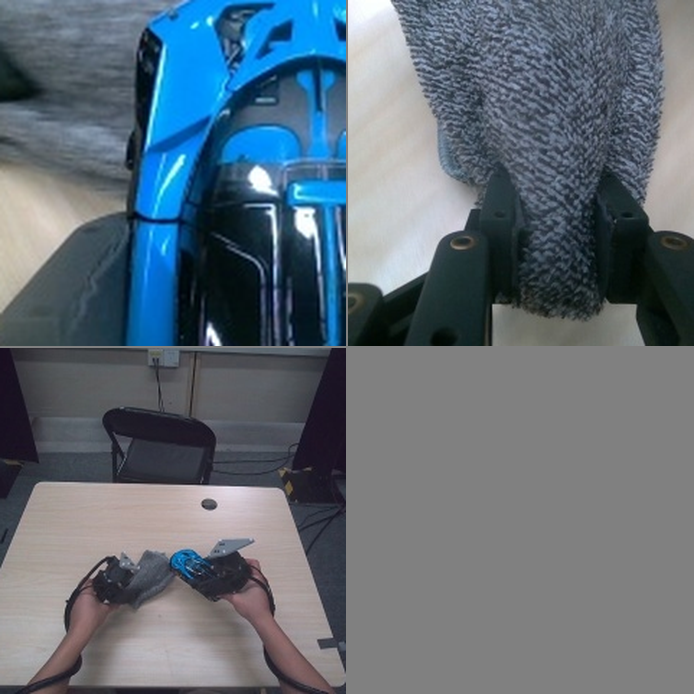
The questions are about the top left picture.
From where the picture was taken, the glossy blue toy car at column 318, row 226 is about 8 centimetres away.
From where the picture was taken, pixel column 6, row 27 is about 20 centimetres away.
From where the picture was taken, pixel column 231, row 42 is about 10 centimetres away.
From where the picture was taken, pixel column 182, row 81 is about 9 centimetres away.
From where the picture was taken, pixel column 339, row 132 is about 8 centimetres away.
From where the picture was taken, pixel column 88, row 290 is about 7 centimetres away.
